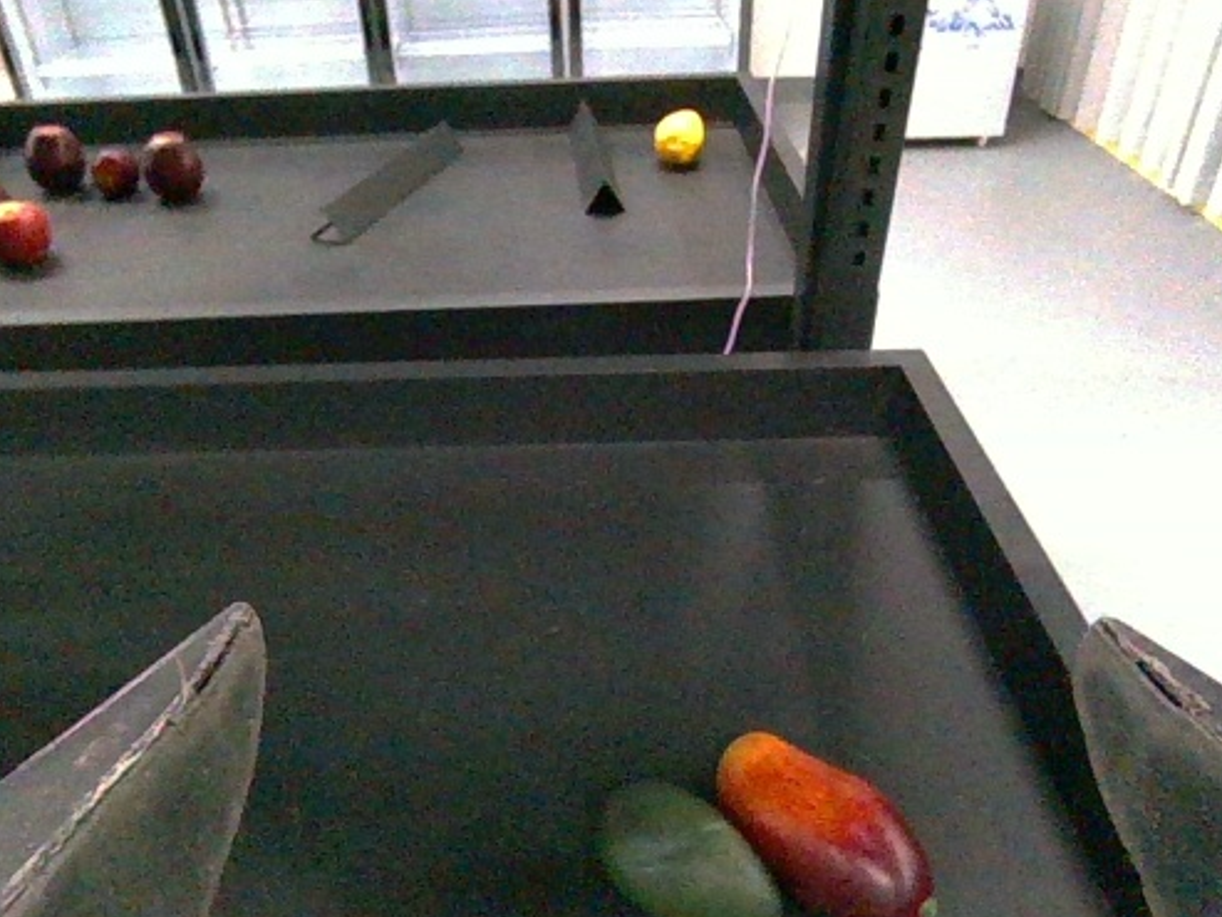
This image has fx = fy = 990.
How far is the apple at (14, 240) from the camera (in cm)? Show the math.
True span ≈ 7.3 cm
Endpoints: (14, 201), (14, 263)
Span in the image = 263 − 201 = 62 px
Distance from the camera = focal length × true span / span in the image = 990 × 7.3 / 62 = 116.6 cm
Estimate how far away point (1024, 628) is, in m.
0.59
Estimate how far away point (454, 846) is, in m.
0.52
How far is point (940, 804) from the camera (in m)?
0.53
